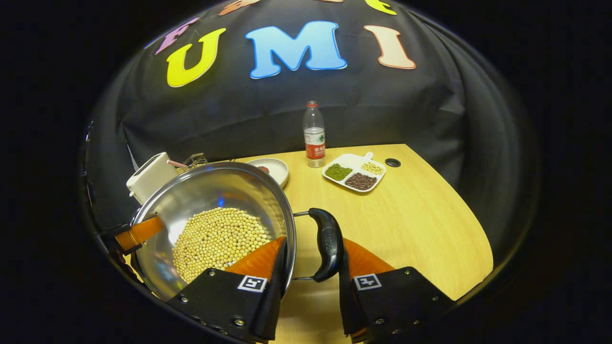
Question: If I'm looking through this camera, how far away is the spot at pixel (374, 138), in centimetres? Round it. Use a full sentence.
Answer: In this image, the depth of the spot at pixel (374, 138) is roughly 53 centimetres.

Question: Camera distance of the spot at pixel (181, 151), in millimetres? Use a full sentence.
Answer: From the lens, the spot at pixel (181, 151) is about 562 millimetres away.

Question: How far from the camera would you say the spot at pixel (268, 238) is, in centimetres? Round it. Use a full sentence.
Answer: From the viewpoint of this photo, the spot at pixel (268, 238) is 18 centimetres away.

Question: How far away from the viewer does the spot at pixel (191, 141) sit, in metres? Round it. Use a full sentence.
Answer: The estimated depth of the spot at pixel (191, 141) from the camera is 0.53 metres.

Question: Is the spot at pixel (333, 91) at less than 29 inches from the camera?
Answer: Yes

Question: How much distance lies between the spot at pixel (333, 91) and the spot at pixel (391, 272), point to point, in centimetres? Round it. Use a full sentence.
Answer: The direct distance between the spot at pixel (333, 91) and the spot at pixel (391, 272) works out to 54 centimetres.

